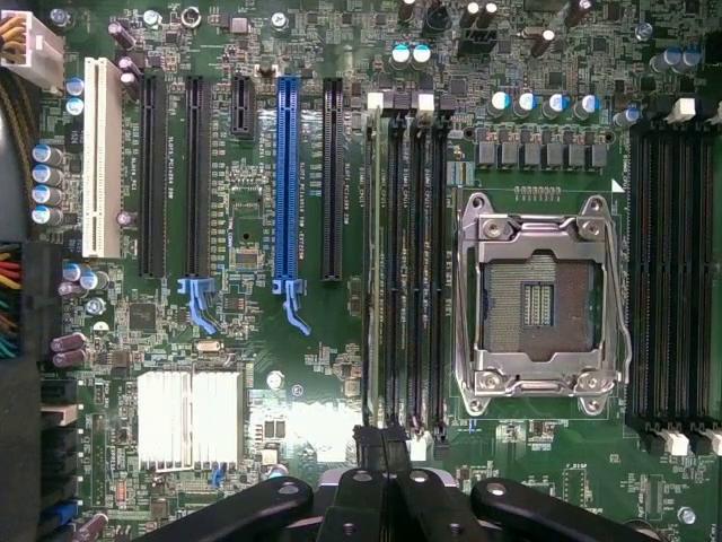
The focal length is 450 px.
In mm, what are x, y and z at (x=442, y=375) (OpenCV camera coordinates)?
(38, 46, 206)

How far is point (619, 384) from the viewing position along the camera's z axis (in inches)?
8.22

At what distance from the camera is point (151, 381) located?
0.196 m

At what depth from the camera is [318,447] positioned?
0.679ft

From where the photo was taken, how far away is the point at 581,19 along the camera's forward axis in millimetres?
206

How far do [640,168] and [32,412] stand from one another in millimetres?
284

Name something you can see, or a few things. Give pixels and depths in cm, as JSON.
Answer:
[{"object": "processor socket", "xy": [538, 296], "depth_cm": 20.6}, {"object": "ram", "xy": [372, 271], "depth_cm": 20.6}]

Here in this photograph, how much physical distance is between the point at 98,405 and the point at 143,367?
28 millimetres

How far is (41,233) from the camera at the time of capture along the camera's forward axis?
0.664 feet

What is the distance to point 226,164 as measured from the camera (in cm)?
20.6

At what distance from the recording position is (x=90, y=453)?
0.205m

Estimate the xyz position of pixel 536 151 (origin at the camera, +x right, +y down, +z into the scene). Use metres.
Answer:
(0.081, -0.057, 0.203)

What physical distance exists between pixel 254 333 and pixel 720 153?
0.236 m

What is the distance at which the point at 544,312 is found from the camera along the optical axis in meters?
0.206

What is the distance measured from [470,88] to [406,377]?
13.9cm
